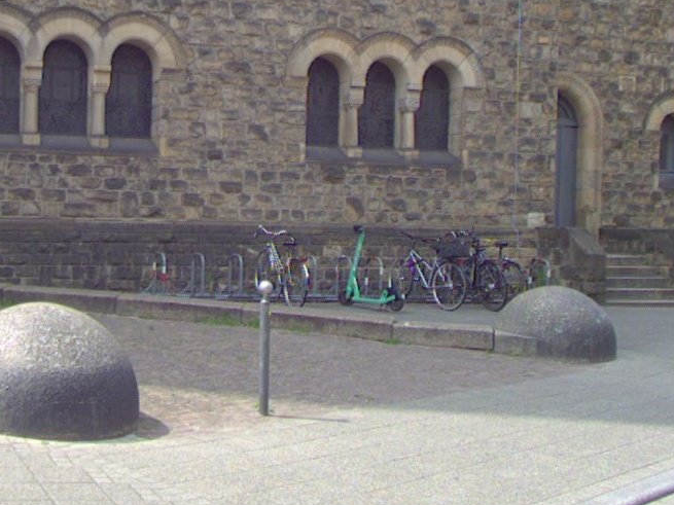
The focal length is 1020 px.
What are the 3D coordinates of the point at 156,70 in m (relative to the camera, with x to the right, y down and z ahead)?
(-2.71, -2.66, 15.34)

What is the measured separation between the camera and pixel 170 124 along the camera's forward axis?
15.2 metres

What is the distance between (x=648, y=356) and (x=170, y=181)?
22.7ft

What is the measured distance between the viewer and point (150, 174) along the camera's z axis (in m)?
15.1

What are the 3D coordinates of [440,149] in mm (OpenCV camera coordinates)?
(1658, -1664, 17833)

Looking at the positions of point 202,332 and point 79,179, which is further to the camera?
point 79,179

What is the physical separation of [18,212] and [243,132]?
3702 mm

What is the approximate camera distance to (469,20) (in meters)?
17.6

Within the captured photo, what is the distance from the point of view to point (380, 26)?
16811 mm

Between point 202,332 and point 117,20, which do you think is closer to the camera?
point 202,332

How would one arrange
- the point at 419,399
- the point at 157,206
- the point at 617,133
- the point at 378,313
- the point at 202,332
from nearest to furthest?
the point at 419,399, the point at 202,332, the point at 378,313, the point at 157,206, the point at 617,133

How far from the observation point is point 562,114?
66.3ft

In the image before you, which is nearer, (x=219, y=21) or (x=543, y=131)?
(x=219, y=21)

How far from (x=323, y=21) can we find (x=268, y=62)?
3.86 ft

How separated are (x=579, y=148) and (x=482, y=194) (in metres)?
3.44

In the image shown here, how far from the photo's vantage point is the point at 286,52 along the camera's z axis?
52.6 feet

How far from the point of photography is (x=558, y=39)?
1843 centimetres

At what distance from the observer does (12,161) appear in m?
14.1

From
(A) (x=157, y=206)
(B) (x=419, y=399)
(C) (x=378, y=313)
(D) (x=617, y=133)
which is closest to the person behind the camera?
(B) (x=419, y=399)

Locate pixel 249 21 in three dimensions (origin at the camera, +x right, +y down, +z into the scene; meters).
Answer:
(-1.34, -3.41, 15.73)

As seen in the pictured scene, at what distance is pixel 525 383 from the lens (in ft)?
31.8

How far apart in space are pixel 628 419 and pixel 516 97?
10.5 m

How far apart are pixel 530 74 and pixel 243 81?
521 cm
